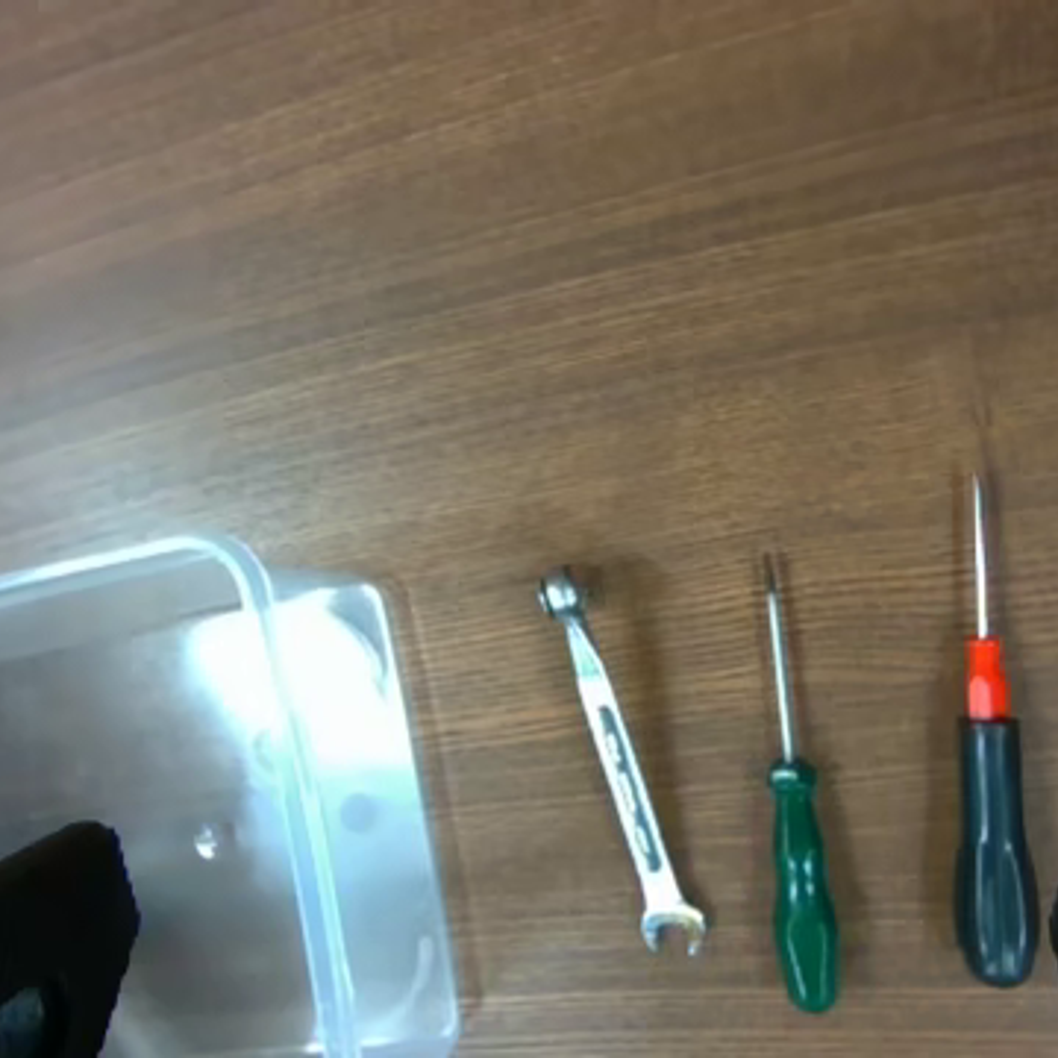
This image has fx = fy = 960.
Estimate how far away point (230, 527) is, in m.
0.35
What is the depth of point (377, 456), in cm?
34.0
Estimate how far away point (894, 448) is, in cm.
29.9
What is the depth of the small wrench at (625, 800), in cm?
30.5
